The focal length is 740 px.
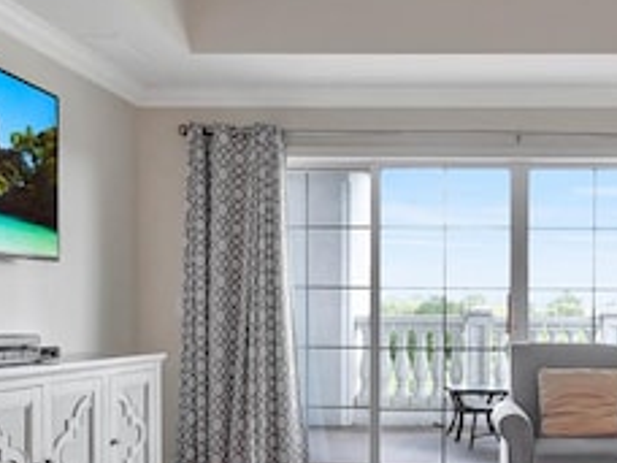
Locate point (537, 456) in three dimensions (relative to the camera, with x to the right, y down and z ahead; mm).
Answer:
(966, 952, 2930)

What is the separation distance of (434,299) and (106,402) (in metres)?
1.95

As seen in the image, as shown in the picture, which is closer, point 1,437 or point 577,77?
point 1,437

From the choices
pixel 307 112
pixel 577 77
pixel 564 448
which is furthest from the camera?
pixel 307 112

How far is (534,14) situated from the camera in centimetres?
367

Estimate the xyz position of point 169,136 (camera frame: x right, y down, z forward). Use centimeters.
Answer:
(-76, -55, 491)

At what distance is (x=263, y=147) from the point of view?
461cm

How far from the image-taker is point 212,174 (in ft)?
15.4

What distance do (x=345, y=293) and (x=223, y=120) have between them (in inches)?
49.9

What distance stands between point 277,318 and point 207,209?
30.0 inches

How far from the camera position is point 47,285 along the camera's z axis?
4020 millimetres

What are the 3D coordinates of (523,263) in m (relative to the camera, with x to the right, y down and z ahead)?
(1.33, 0.19, 4.36)

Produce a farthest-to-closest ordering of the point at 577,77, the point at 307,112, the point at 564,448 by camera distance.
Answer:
the point at 307,112, the point at 577,77, the point at 564,448

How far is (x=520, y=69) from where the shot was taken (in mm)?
3917

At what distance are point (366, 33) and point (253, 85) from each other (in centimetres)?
98

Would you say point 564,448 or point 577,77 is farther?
point 577,77

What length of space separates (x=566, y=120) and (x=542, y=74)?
0.43 meters

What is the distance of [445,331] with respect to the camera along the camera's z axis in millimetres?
4557

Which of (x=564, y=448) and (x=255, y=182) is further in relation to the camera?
(x=255, y=182)

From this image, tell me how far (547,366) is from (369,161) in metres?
1.75

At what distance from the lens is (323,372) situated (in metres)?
4.76

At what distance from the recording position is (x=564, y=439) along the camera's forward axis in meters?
3.16

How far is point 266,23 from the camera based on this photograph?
13.2 feet
